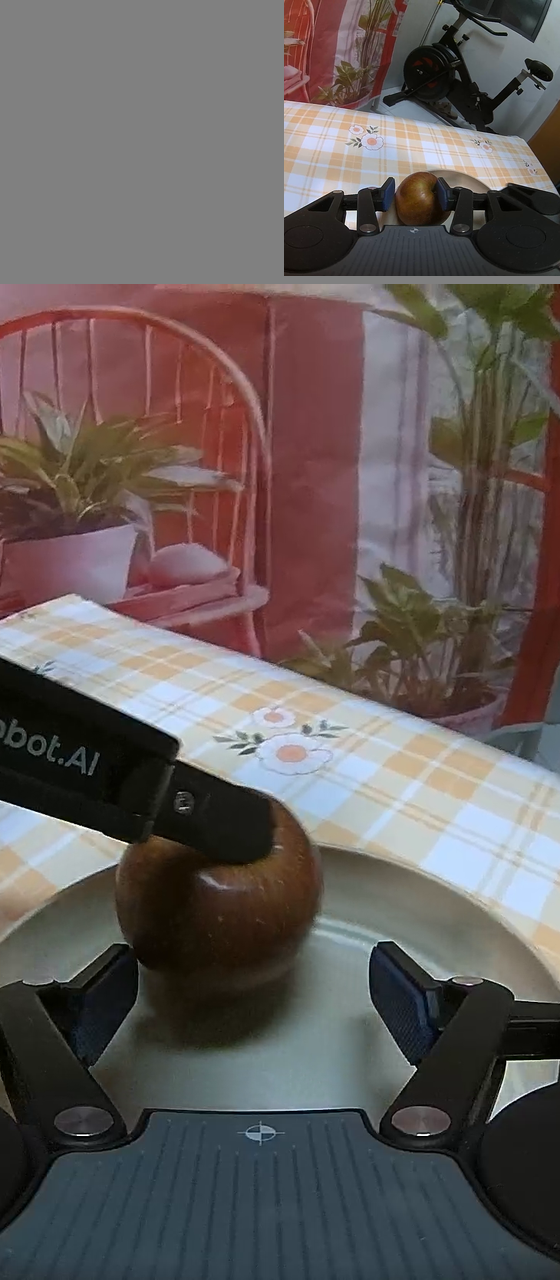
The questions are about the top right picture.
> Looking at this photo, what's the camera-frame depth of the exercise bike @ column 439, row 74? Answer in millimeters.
1124
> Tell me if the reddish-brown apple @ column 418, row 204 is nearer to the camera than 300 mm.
yes
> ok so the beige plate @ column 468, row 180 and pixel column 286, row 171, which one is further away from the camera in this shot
beige plate @ column 468, row 180
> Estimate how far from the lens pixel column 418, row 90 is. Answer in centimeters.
131.0
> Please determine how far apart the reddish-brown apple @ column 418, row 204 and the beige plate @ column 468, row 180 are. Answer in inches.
5.3
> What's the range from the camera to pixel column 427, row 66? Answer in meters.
1.156
